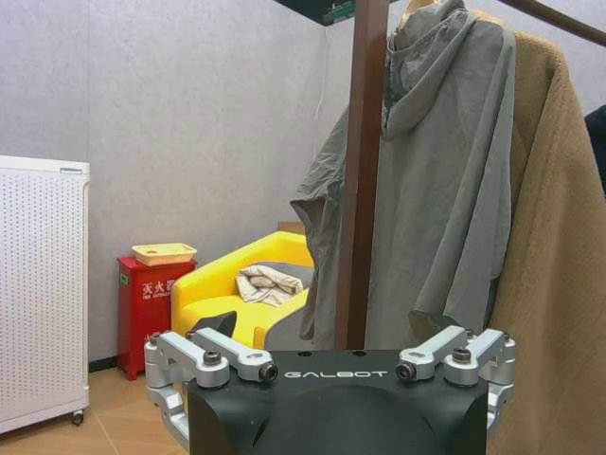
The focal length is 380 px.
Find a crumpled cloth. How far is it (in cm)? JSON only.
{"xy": [268, 282], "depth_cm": 199.6}
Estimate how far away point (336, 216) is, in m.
0.743
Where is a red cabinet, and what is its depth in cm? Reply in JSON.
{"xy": [151, 313], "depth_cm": 186.3}
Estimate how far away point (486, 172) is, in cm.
44.4
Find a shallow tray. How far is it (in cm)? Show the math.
Position in the image: (164, 253)
Endpoints: (135, 256), (196, 252)
Size in the image = √((196 - 135)² + (256 - 252)²) = 61 px
Real size ≈ 30.2 cm
Distance = focal length × real size / size in the image = 380 × 30.2 / 61 = 188.1 cm
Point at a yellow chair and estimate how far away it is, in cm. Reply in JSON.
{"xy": [237, 274], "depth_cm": 208.4}
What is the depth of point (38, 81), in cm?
162.6
